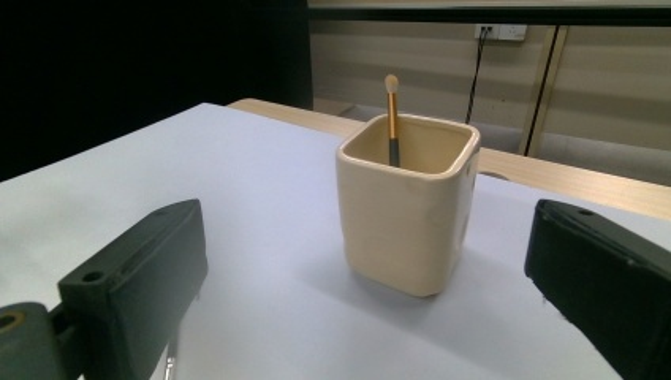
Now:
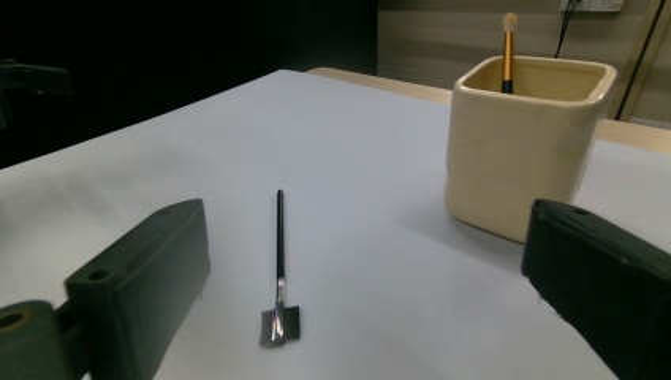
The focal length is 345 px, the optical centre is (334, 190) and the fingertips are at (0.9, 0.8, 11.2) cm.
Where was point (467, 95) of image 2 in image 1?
[347, 164]
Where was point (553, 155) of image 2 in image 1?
[425, 223]
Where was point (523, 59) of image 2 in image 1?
[406, 117]
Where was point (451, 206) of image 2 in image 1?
[351, 262]
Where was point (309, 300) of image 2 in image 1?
out of view
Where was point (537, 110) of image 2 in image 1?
[405, 181]
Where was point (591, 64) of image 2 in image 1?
[461, 125]
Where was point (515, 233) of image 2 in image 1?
[408, 288]
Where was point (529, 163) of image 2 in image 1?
[407, 229]
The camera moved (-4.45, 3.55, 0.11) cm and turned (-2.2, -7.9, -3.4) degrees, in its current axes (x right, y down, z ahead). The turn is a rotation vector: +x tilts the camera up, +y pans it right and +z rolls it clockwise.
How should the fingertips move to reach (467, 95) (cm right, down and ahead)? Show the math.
In image 1: (347, 164)
Lens distortion: small
Corrected for the turn = (347, 164) rotated by (2.2, 7.9, 3.4) degrees = (397, 152)
Disparity in x = 397 - 467 = -70 px
Pixels from centre = 397 - 334 = 63 px
Depth = (focal length * move right - pixels from centre * move ahead) / disparity = (345 * (-4.45) - 63 * 0.11) / (-70) = (-1535.25 - 6.93) / (-70) = -1542.18 / (-70) = 22.0 cm
Right of the camera = (x - centre x) * depth / focal length = (467 - 334) * 22.0 / 345 = 8.5 cm
Down from the camera = (y - centre y) * depth / focal length = (95 - 190) * 22.0 / 345 = -6.1 cm
Offset = (right, down, depth) - fingertips = (8.5, -6.1, 22.0) - (0.9, 0.8, 11.2) = (7.6, -6.9, 10.8) cm
Between the fingers? no
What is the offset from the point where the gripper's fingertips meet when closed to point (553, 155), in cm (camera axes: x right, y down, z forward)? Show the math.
In image 1: (425, 223)
Lens distortion: small
Corrected for the turn = (425, 223) rotated by (2.2, 7.9, 3.4) degrees = (476, 218)
Disparity in x = 476 - 553 = -77 px
Pixels from centre = 476 - 334 = 142 px
Depth = (focal length * move right - pixels from centre * move ahead) / disparity = (345 * (-4.45) - 142 * 0.11) / (-77) = (-1535.25 - 15.62) / (-77) = -1550.87 / (-77) = 20.1 cm
Right of the camera = (x - centre x) * depth / focal length = (553 - 334) * 20.1 / 345 = 12.8 cm
Down from the camera = (y - centre y) * depth / focal length = (155 - 190) * 20.1 / 345 = -2.0 cm
Offset = (right, down, depth) - fingertips = (12.8, -2.0, 20.1) - (0.9, 0.8, 11.2) = (11.9, -2.8, 8.9) cm
Between the fingers? no
